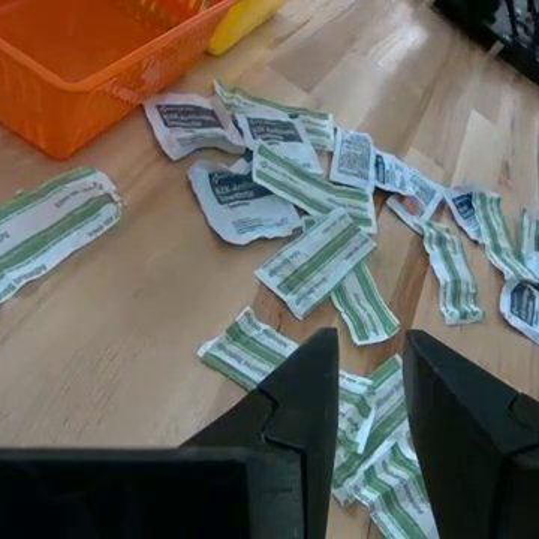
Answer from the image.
- How do I reposition the tool tip sideways and up or down so it's aimed at the orange basket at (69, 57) in mm? Answer in a sentence.
- To face the orange basket head-on, the hand should translate 157mm left and 78mm up.
- I need the approach-axis distance from the fingertips to the orange basket. Measure in mm. Answer in a sentence.
- Only counting the approach direction, the orange basket is forward of the fingertip plane by 201mm.
